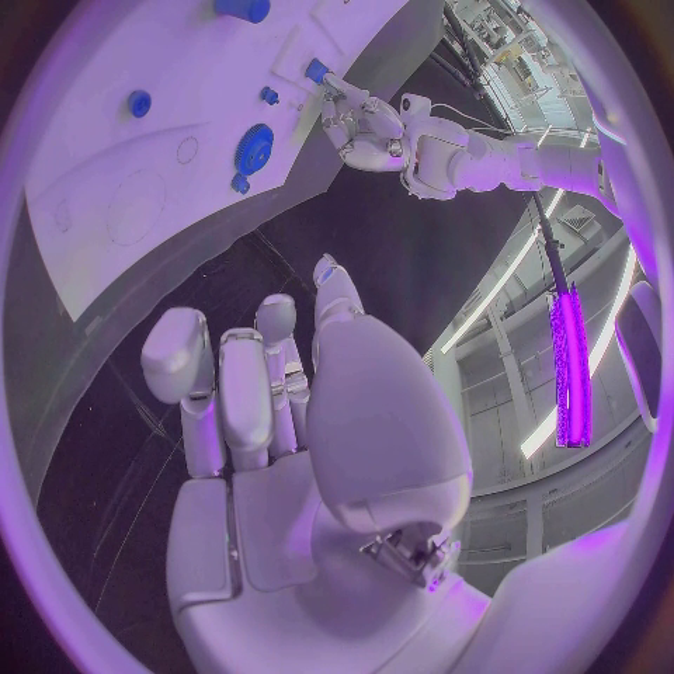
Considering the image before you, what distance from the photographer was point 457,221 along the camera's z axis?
766 mm

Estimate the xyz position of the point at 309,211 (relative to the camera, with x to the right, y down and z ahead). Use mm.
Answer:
(-99, -472, 816)

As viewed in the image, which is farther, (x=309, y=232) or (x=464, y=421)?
(x=464, y=421)

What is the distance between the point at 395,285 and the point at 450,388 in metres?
1.783

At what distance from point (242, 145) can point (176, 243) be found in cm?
13.3

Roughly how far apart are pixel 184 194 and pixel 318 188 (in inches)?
20.72

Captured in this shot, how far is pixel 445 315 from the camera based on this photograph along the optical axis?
1.046m

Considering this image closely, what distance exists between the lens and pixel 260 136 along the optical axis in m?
0.173

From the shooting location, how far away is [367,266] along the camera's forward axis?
3.068ft

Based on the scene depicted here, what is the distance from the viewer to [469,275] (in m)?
0.908

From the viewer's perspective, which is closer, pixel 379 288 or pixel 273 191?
pixel 273 191

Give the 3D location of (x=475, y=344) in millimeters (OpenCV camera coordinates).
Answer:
(2339, 115, 2519)

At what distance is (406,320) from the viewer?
42.66 inches

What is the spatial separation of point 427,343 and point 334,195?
0.917 m

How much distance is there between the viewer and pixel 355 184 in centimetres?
74.5

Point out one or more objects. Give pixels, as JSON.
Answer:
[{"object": "board", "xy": [127, 184]}]

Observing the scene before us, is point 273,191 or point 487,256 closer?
point 273,191

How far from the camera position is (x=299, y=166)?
354mm
